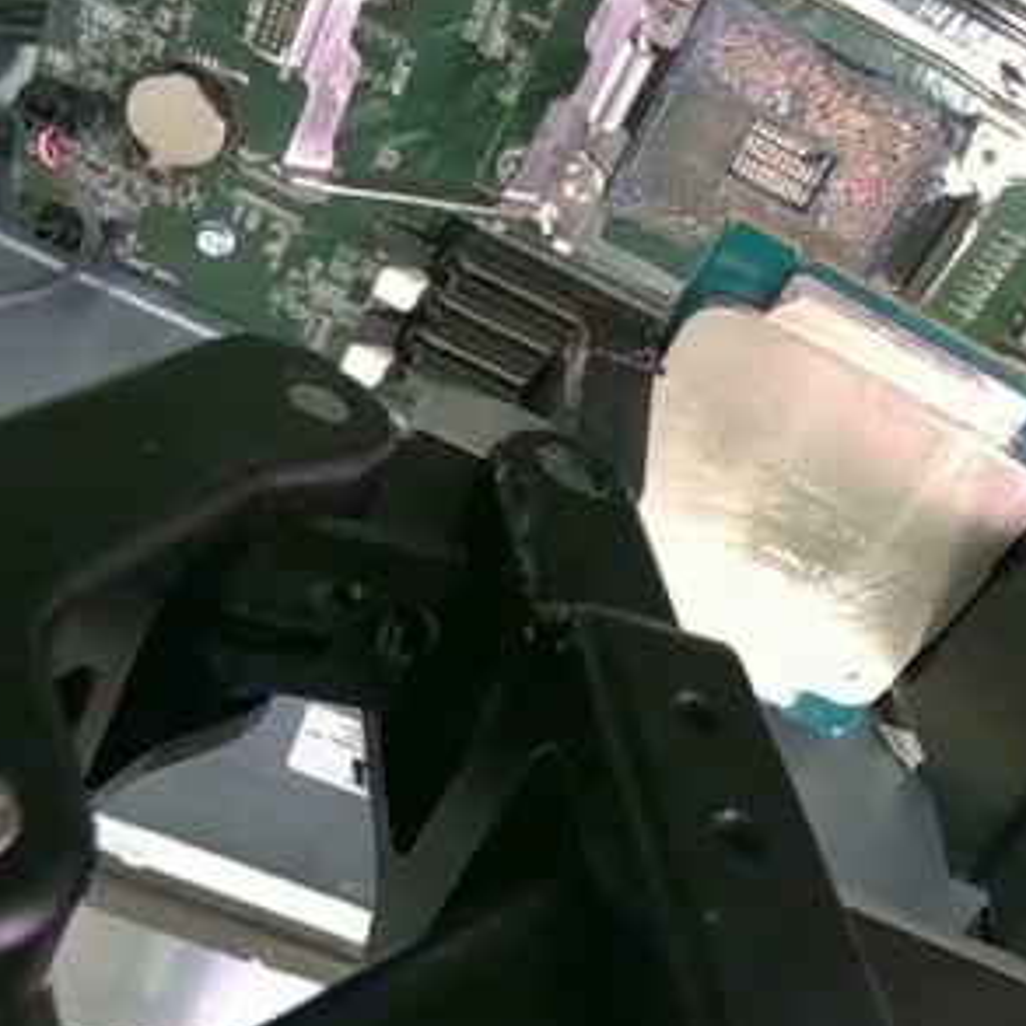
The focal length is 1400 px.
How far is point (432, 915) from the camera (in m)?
0.096
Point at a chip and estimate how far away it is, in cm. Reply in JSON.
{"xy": [768, 134], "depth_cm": 28.0}
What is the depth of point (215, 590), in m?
0.097
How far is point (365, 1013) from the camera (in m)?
0.066
